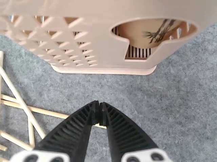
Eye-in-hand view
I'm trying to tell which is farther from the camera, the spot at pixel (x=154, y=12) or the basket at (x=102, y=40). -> The basket at (x=102, y=40)
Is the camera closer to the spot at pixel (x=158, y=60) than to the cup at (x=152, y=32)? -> No
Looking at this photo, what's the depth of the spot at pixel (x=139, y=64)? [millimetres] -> 165 millimetres
